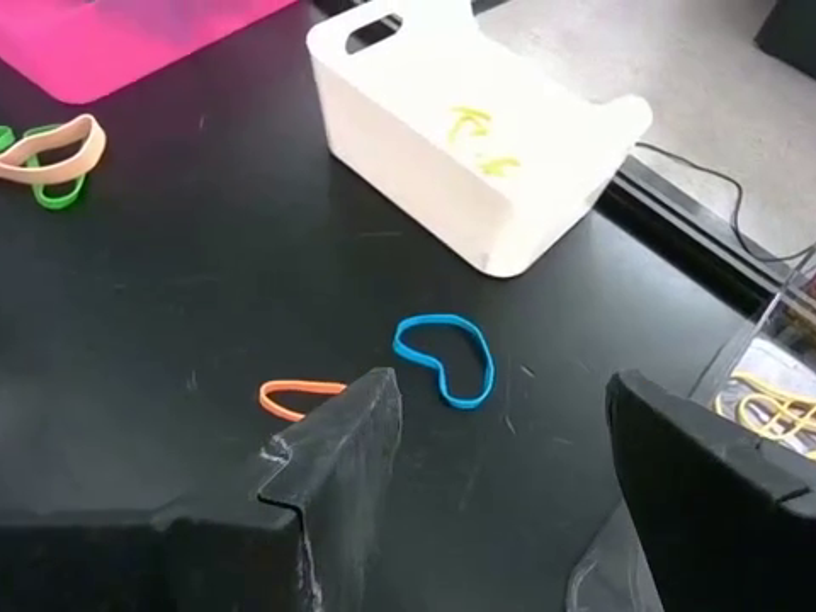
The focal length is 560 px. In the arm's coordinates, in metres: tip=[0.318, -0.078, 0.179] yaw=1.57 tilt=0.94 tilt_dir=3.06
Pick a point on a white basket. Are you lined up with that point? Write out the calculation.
White basket: pixel (493, 153)
Going straight down, the gripper lands at: (437, 552)
Gap right in the picture ~ 0.033 m
Gap up in the picture ~ 0.273 m
Picture right, in the arm's axes = (cos(yaw), sin(yaw)) = (cos(1.57), sin(1.57)) = (0.001, 1.000)
Picture up, in the arm's axes = (-sin(yaw), cos(yaw)) = (-1.000, 0.001)
Move = gap right * picture right + gap up * picture up = 0.033 * (0.001, 1.000) + 0.273 * (-1.000, 0.001) = (-0.273, 0.033) m
Goal = tip + move = (0.318, -0.078) + (-0.273, 0.033) = (0.045, -0.045) m
Distance to move = sqrt((-0.273)**2 + 0.033**2) = 0.275 m
Lined up (within 0.02 m)? 0.275 >= 0.02, so no
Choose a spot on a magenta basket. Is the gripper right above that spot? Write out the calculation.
Magenta basket: pixel (82, 45)
Going straight down, the gripper lands at: (437, 552)
Gap right in the picture ~ -0.244 m
Gap up in the picture ~ 0.288 m
Picture right, in the arm's axes = (cos(yaw), sin(yaw)) = (cos(1.57), sin(1.57)) = (0.001, 1.000)
Picture up, in the arm's axes = (-sin(yaw), cos(yaw)) = (-1.000, 0.001)
Move = gap right * picture right + gap up * picture up = -0.244 * (0.001, 1.000) + 0.288 * (-1.000, 0.001) = (-0.288, -0.244) m
Goal = tip + move = (0.318, -0.078) + (-0.288, -0.244) = (0.030, -0.322) m
Distance to move = sqrt((-0.288)**2 + (-0.244)**2) = 0.377 m
Lined up (within 0.02 m)? 0.377 >= 0.02, so no
